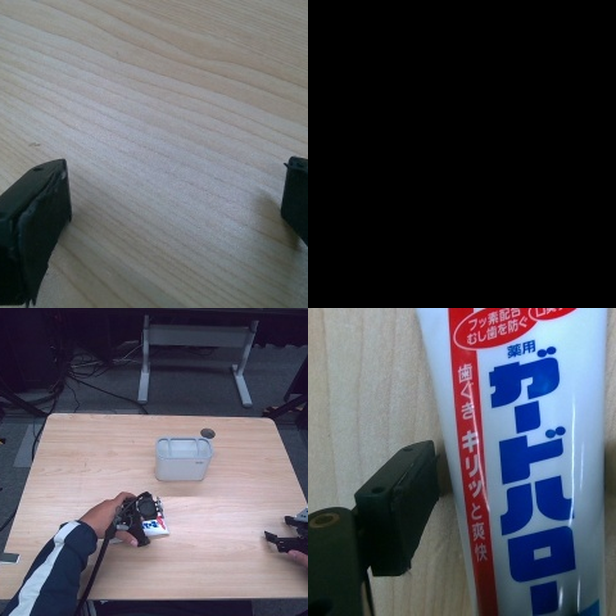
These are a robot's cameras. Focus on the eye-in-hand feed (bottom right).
**Question:** Please give distance of the tube at <520, 462> from point <485, 518>.
**Answer:** Looks like 1.8 cm.

**Question:** Depth to the tube at <520, 462>, please.
**Answer:** Around 7.3 cm.

**Question:** Point <344, 474> is how far from point <312, 328>?
**Answer:** Around 5.3 cm.

**Question:** I want to know how far point <594, 500> is from the camera.
**Answer:** Somewhere near 7.3 cm.

**Question:** Along the optical axis, what's the offset from point <411, 464> to point <344, 474>?
**Answer:** Estimated 3.3 cm.

**Question:** Point <343, 395> or point <485, 518>, farther from camera?
**Answer:** Point <343, 395> sits farther back.

**Question:** So how far away from us is point <539, 434> in this picture?
**Answer:** It's roughly 7.2 cm from the lens.

